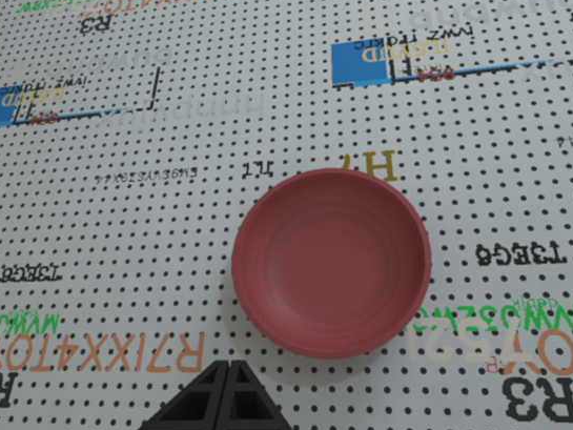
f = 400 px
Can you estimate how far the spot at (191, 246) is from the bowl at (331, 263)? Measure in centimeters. 8.5
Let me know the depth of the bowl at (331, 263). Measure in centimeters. 21.6
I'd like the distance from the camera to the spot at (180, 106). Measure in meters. 0.288
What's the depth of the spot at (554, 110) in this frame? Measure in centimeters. 23.2
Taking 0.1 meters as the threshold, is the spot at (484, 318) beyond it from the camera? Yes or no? yes
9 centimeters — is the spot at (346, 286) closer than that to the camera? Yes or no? no
